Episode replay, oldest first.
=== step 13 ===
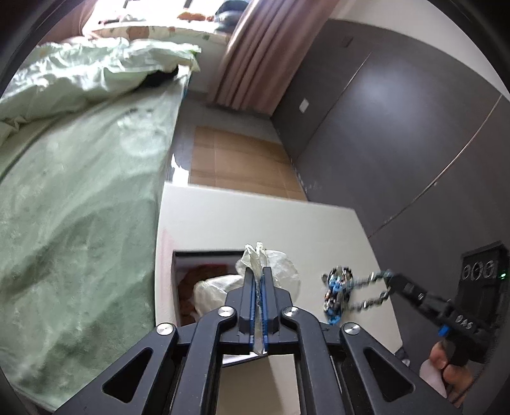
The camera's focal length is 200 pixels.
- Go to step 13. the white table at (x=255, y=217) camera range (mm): 318
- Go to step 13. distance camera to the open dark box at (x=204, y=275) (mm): 208
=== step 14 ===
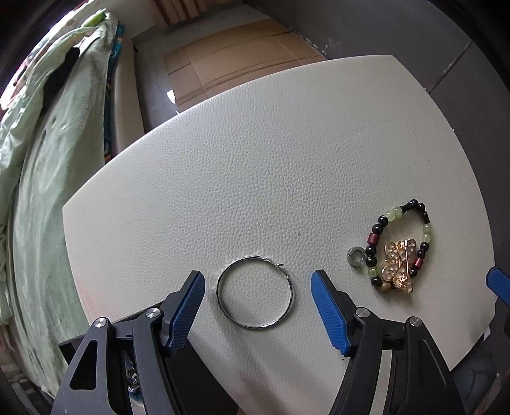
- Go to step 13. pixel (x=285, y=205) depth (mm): 365
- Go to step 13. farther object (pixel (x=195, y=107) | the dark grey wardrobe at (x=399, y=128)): pixel (x=195, y=107)
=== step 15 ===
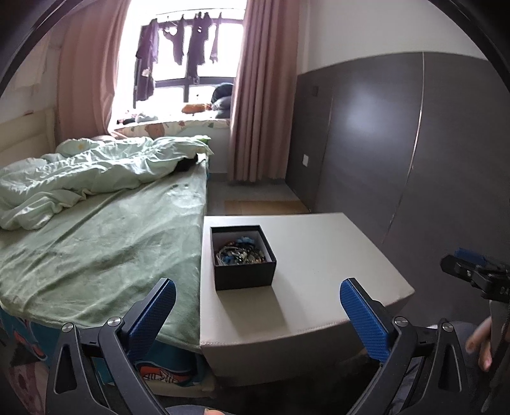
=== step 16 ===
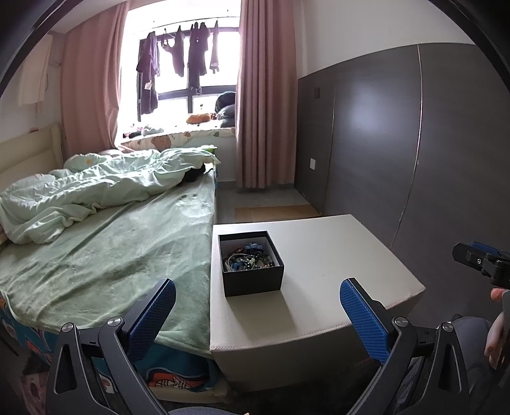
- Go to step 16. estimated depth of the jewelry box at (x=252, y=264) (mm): 356
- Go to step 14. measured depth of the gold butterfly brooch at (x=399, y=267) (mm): 106
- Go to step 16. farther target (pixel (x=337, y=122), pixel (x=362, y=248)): pixel (x=337, y=122)
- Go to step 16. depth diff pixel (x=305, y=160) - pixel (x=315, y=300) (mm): 1390
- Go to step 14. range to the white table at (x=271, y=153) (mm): 127
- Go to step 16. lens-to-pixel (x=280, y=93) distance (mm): 1514
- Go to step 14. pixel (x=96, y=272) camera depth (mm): 132
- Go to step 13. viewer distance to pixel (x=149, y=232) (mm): 237
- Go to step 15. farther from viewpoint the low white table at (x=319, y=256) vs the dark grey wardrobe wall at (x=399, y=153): dark grey wardrobe wall
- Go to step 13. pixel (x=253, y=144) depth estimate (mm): 1290
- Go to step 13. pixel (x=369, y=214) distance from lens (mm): 757
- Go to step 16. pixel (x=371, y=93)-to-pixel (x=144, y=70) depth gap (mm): 688
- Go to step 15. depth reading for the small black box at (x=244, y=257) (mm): 351
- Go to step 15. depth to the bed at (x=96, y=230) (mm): 408
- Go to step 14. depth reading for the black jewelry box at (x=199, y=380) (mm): 97
